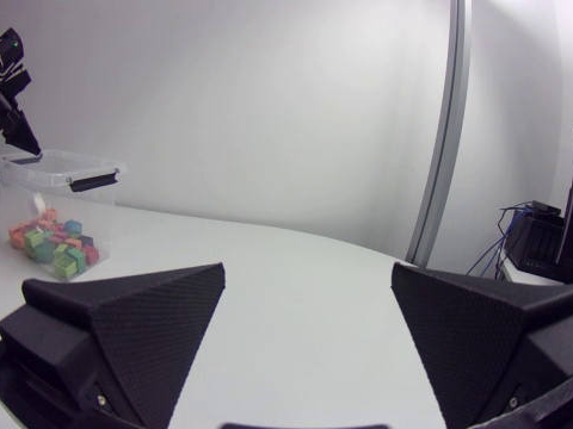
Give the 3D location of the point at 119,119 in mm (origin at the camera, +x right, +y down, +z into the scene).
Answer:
(-509, -274, 671)

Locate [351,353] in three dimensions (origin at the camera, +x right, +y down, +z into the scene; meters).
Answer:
(0.084, 0.191, 0.328)

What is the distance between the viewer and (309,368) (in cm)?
29.3

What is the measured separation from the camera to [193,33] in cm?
63.7

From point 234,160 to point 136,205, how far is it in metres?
0.340

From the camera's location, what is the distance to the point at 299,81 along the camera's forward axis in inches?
28.81

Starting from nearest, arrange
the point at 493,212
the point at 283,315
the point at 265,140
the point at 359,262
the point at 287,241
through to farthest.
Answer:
1. the point at 283,315
2. the point at 359,262
3. the point at 287,241
4. the point at 265,140
5. the point at 493,212

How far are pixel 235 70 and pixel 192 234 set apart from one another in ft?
1.535

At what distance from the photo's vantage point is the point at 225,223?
764 mm

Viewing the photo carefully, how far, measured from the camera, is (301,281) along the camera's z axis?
511 millimetres

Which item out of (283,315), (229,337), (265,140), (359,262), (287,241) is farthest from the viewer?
(265,140)

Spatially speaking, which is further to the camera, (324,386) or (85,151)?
(85,151)

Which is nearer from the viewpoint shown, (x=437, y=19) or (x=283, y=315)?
(x=283, y=315)

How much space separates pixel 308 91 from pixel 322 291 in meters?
0.570

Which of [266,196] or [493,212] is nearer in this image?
[266,196]

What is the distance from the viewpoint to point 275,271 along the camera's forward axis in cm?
53.9

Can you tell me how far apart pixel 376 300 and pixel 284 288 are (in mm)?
174

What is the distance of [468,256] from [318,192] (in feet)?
2.661

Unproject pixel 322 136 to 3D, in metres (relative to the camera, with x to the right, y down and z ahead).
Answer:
(0.108, -0.236, 0.791)

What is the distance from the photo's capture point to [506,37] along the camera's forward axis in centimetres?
76.3

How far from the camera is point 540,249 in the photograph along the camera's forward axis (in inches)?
24.97

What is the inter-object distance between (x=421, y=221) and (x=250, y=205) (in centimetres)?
50.0

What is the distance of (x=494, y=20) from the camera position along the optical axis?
731mm
